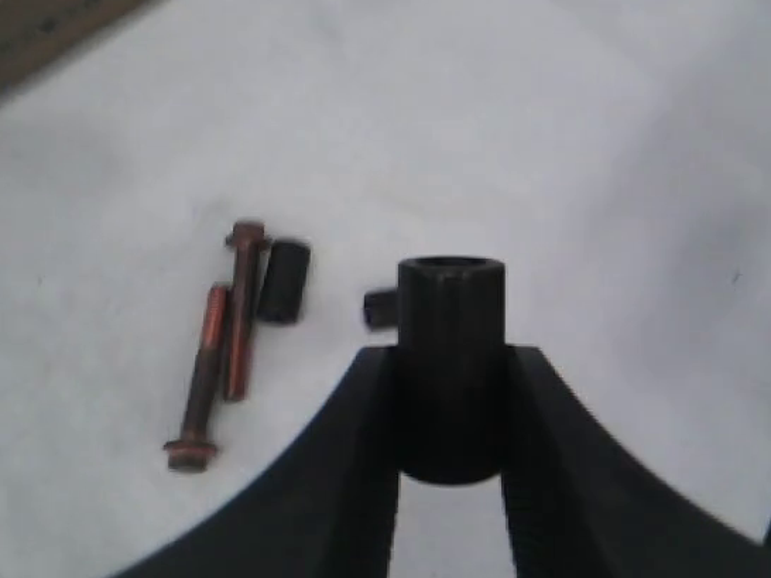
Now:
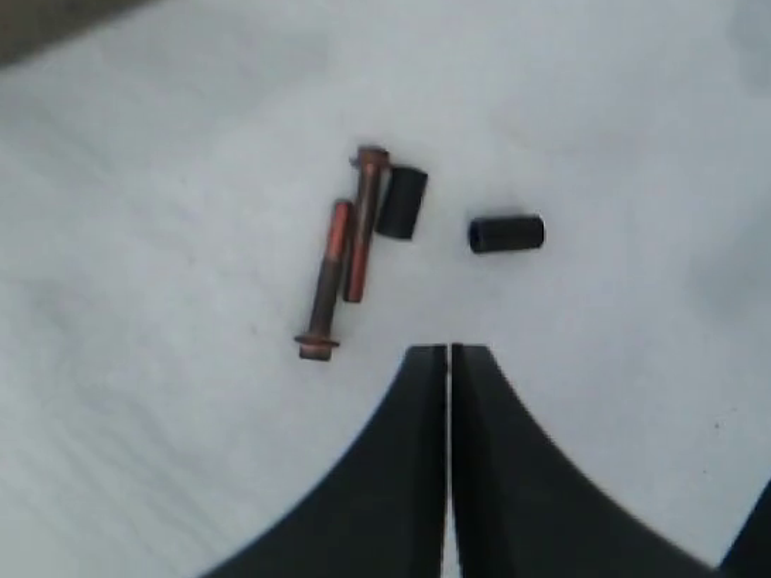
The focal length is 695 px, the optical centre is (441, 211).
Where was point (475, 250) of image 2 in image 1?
[370, 327]
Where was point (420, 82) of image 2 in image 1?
[296, 171]
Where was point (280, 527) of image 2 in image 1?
on the gripper
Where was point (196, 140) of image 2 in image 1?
[55, 244]
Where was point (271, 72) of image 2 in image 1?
[138, 173]
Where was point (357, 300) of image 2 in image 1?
[238, 397]
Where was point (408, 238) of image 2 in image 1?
[293, 321]
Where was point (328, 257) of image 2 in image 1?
[203, 347]
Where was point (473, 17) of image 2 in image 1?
[346, 110]
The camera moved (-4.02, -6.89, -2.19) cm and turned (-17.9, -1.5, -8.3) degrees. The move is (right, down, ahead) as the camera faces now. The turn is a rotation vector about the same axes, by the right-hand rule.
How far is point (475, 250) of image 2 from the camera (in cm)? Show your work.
Match in image 1: (370, 327)
Lens distortion: small
Corrected for the turn = (370, 327) rotated by (17.9, 1.5, 8.3) degrees = (388, 99)
Shift in y = 99 - 250 = -151 px
Pixels from centre = 99 - 211 = -112 px
Depth = (focal length * move down - pixels from centre * move ahead) / shift = (695 * (-6.89) - (-112) * (-2.19)) / (-151) = (-4788.55 - 245.28) / (-151) = -5033.83 / (-151) = 33.3 cm
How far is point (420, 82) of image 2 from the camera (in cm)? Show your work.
Match in image 1: (296, 171)
Lens distortion: small
Corrected for the turn = (296, 171) rotated by (17.9, 1.5, 8.3) degrees = (329, -78)
Shift in y = -78 - 82 = -160 px
Pixels from centre = -78 - 211 = -289 px
Depth = (focal length * move down - pixels from centre * move ahead) / shift = (695 * (-6.89) - (-289) * (-2.19)) / (-160) = (-4788.55 - 632.91) / (-160) = -5421.46 / (-160) = 33.9 cm
